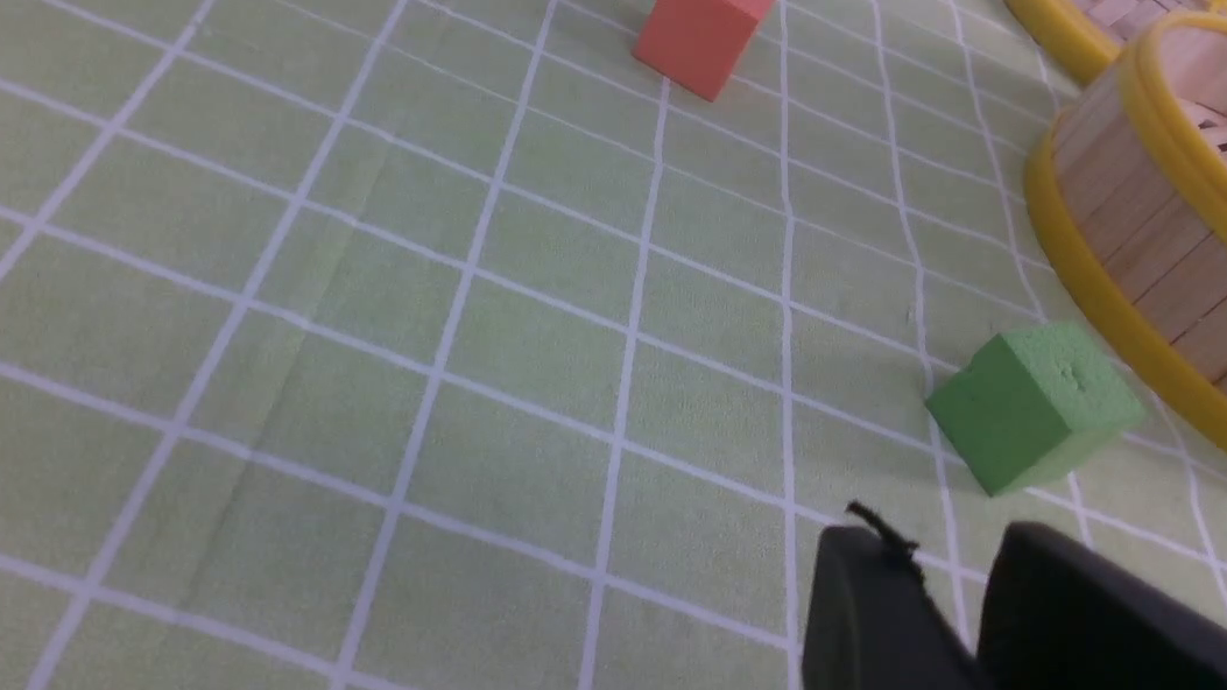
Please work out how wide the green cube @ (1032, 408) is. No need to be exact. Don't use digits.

five centimetres

